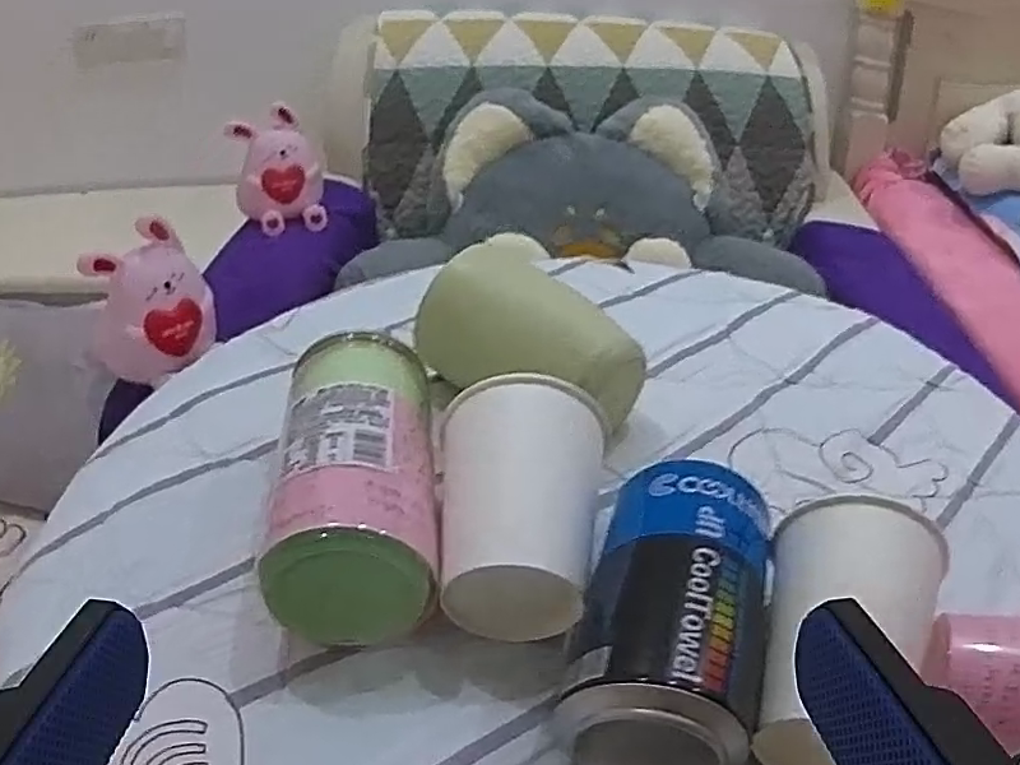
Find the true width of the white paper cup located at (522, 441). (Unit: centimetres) 6 cm
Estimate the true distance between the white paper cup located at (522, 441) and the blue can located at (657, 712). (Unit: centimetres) 12 cm
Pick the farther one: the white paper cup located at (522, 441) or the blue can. The white paper cup
